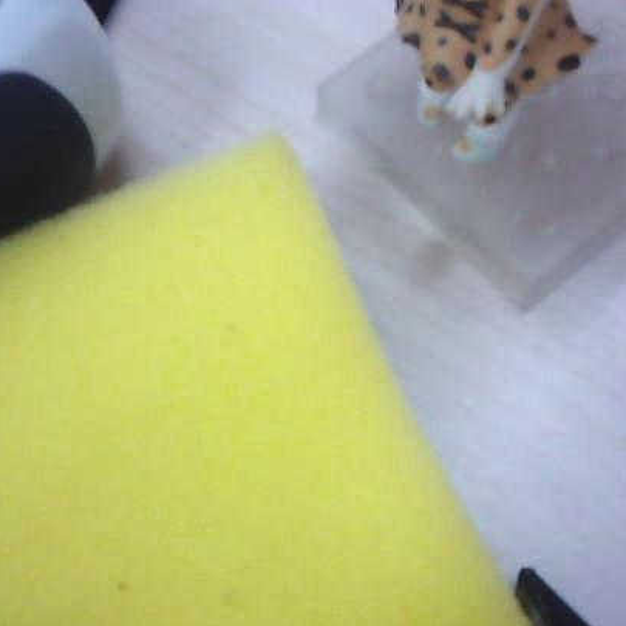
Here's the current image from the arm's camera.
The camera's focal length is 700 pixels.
gripper lateral delta to the sponge at column 161, row 470 (millimetres; positive means right): -9
wrist cam up-down from the gripper's centerline to the sponge at column 161, row 470 (millimetres; use signs: + is down): -18
viewer distance to the sponge at column 161, row 470 (millimetres): 89
